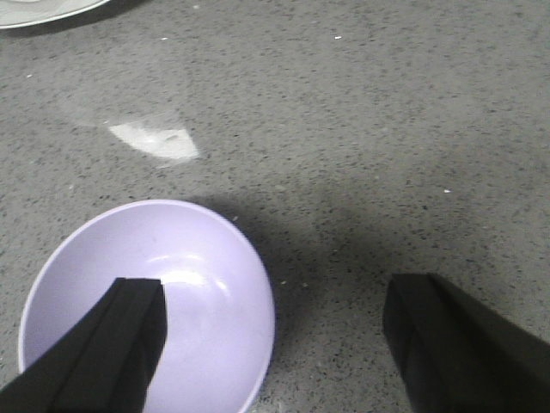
### Please identify which of the point at (501, 346) and the point at (253, 175) is nearest the camera.
the point at (501, 346)

### Please identify which of the point at (517, 318) and the point at (23, 179) is nearest the camera.
the point at (517, 318)

### Please identify which of the point at (26, 52) and the point at (487, 297) is nearest the camera.
the point at (487, 297)

### The point at (23, 179) is how far from the point at (487, 297) (inches)? Roughly is fine. Spell it out.
thirteen inches

### How far is the point at (521, 58) from me, looking through this camera (inches)? Roughly is fine. Spell it out.
thirteen inches

